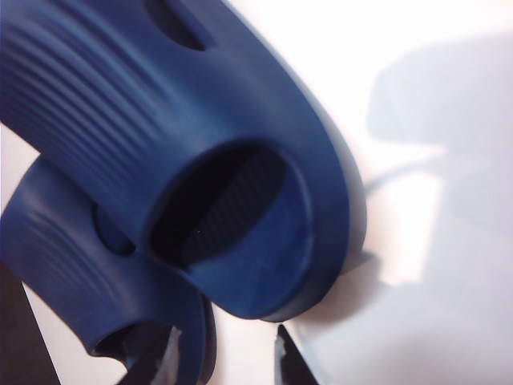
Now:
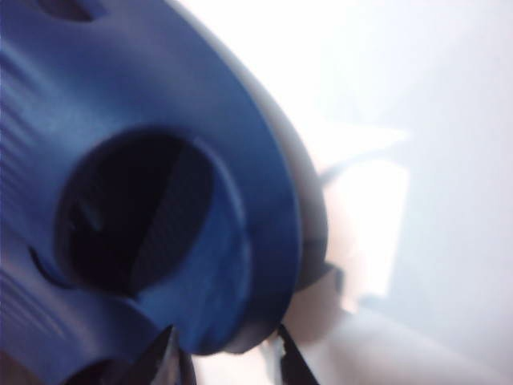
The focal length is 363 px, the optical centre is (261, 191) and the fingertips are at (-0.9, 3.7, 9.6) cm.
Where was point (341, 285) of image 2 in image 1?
[378, 271]
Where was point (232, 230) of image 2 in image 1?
[297, 223]
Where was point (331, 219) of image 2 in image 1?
[372, 217]
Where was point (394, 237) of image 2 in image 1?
[427, 236]
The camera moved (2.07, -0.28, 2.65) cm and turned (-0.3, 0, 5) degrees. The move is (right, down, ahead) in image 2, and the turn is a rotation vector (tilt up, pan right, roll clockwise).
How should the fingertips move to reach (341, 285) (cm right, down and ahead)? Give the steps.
Match in image 1: (378, 271)
Lens distortion: small
With the camera's turn undone = (378, 271) rotated by (0.3, 0, -5) degrees = (384, 259)
Parallax in x = 384 - 341 = 43 px
Pixels from centre = 384 - 261 = 123 px
Depth = (focal length * move right - pixels from centre * move ahead) / parallax = (363 * 2.07 - 123 * 2.65) / 43 = (751.41 - 325.95) / 43 = 425.46 / 43 = 9.9 cm
Right of the camera = (x - centre x) * depth / focal length = (341 - 261) * 9.9 / 363 = 2.2 cm
Down from the camera = (y - centre y) * depth / focal length = (285 - 191) * 9.9 / 363 = 2.6 cm
From the fingertips = (right, down, depth) - fingertips = (2.2, 2.6, 9.9) - (-0.9, 3.7, 9.6) = (3.1, -1.1, 0.3) cm
If I closed now, would that point be between the fingertips? maybe
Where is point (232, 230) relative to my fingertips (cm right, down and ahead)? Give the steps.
Match in image 1: (297, 223)
Lens distortion: small
With the camera's turn undone = (297, 223) rotated by (0.3, 0, -5) degrees = (300, 218)
Parallax in x = 300 - 232 = 68 px
Pixels from centre = 300 - 261 = 39 px
Depth = (focal length * move right - pixels from centre * move ahead) / parallax = (363 * 2.07 - 39 * 2.65) / 68 = (751.41 - 103.35) / 68 = 648.06 / 68 = 9.5 cm
Right of the camera = (x - centre x) * depth / focal length = (232 - 261) * 9.5 / 363 = -0.8 cm
Down from the camera = (y - centre y) * depth / focal length = (230 - 191) * 9.5 / 363 = 1.0 cm
From the fingertips = (right, down, depth) - fingertips = (-0.8, 1.0, 9.5) - (-0.9, 3.7, 9.6) = (0.1, -2.7, -0.1) cm
If I closed now, would that point be between the fingertips? no
